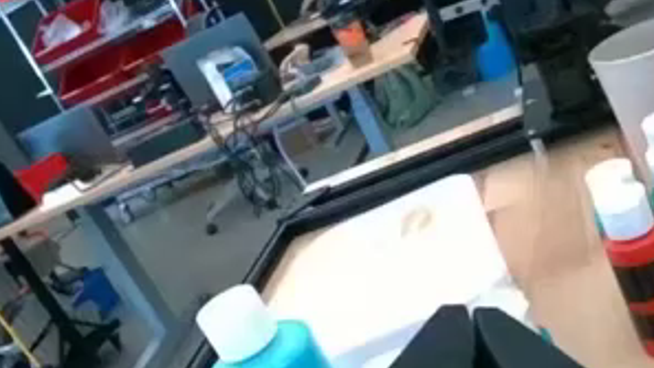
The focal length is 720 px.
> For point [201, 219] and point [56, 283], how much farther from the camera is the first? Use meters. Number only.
1.14
